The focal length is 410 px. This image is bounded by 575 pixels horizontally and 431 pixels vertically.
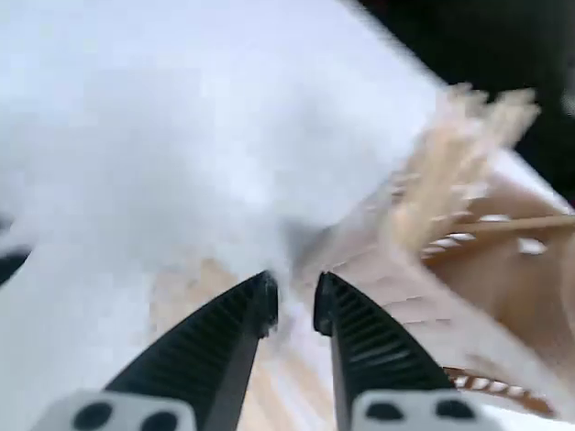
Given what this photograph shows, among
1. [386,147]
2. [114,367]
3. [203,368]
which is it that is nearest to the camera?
[203,368]

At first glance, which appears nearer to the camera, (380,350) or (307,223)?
(380,350)

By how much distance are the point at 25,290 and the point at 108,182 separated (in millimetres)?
87

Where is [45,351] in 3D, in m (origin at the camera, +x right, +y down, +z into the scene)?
(-0.149, 0.084, 0.259)

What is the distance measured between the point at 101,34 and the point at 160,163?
0.121m

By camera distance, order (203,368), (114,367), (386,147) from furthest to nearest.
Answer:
(386,147)
(114,367)
(203,368)

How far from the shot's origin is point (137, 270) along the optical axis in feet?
0.936

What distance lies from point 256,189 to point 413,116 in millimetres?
169

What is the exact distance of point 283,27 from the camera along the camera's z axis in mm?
381

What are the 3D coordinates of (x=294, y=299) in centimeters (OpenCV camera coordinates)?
(0.6, 6.3, 30.9)

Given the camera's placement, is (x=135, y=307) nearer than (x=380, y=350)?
No

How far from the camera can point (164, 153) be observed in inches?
12.43

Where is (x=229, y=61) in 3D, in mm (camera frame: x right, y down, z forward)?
(-49, -131, 356)

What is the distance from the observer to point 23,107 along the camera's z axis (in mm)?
301

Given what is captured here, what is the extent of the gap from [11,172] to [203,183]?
0.418ft

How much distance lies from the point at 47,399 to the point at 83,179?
143mm

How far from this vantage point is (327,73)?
1.231ft

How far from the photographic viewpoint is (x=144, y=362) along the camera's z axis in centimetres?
9.0

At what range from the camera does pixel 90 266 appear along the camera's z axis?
0.279 metres

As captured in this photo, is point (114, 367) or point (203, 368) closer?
point (203, 368)

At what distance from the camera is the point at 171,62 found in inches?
13.46

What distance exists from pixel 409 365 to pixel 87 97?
31.0 cm

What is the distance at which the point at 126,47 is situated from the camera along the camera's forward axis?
336mm
